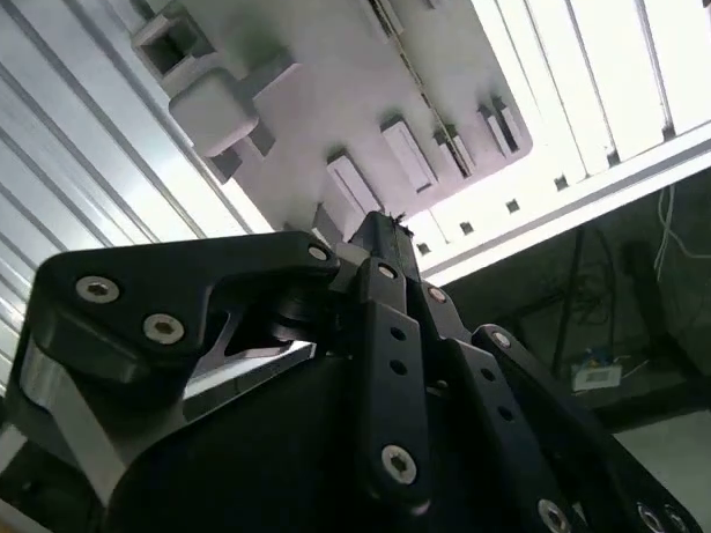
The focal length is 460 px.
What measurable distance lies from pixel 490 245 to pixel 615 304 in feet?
4.05

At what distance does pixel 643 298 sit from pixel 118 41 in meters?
1.52

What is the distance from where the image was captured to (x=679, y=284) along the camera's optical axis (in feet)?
4.49

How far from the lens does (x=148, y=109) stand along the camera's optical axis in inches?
13.29

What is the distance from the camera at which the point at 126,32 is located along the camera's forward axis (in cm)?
31.0

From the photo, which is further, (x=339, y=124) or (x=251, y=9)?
(x=339, y=124)

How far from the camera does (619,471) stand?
0.09 metres

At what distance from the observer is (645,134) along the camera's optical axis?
335 millimetres

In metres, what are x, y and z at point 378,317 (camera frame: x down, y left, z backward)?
(0.010, -0.005, -0.094)

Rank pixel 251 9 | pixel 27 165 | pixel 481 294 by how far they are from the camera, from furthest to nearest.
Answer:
1. pixel 481 294
2. pixel 27 165
3. pixel 251 9

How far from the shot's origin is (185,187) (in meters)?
0.37

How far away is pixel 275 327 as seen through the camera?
0.11 meters

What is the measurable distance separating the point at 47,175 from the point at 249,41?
20.5 centimetres

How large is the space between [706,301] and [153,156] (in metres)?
1.63

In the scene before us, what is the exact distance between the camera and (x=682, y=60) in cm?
30.9

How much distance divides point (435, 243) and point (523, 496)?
0.33 metres

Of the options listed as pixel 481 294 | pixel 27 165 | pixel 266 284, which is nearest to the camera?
pixel 266 284

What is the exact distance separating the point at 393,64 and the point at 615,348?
1.50 metres

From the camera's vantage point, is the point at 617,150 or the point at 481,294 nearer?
the point at 617,150

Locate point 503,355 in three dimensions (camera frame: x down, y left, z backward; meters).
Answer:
(0.022, -0.036, -0.112)

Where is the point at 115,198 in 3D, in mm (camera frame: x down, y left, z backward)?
(-57, 200, -377)

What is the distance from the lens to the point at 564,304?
4.470ft
